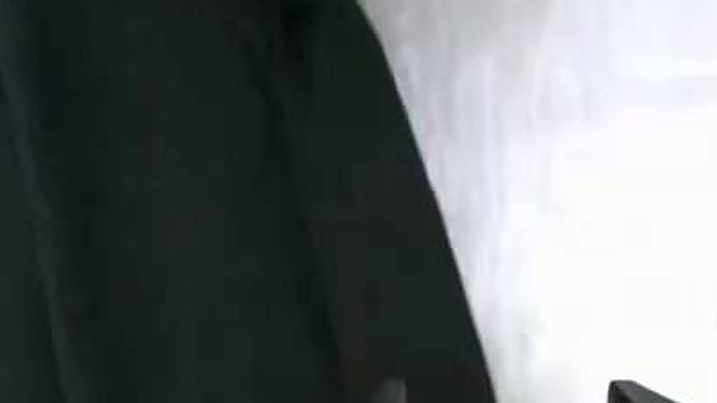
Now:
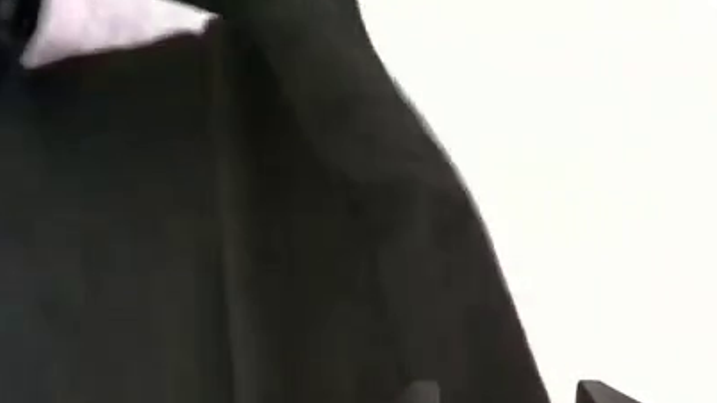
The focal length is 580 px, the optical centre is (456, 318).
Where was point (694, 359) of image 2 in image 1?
out of view
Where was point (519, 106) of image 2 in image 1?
[628, 39]
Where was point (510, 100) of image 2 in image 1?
[619, 31]
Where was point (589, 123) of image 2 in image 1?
[693, 69]
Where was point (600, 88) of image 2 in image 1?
[705, 33]
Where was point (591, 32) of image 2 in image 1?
out of view
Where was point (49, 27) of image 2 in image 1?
out of view
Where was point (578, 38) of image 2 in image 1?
out of view
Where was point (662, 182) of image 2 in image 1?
out of view
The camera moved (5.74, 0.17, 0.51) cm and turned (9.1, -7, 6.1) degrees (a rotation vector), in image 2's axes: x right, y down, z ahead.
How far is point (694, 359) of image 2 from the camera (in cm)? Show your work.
Same point in image 1: out of view, so can't triangulate
Depth by eye ≈ 17.4 cm
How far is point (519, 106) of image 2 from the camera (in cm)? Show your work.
Same point in image 1: (628, 39)
Lens distortion: small
Without the rotation = (628, 39) rotated by (-9.1, 7, -6.1) degrees = (669, 117)
Parallax in x = 669 - 519 = 150 px
Pixels from centre = 669 - 456 = 213 px
Depth = (focal length · move right - pixels from centre · move ahead) / parallax = (580 · 5.74 - 213 · 0.51) / 150 = (3329.2 - 108.63) / 150 = 3220.57 / 150 = 21.5 cm
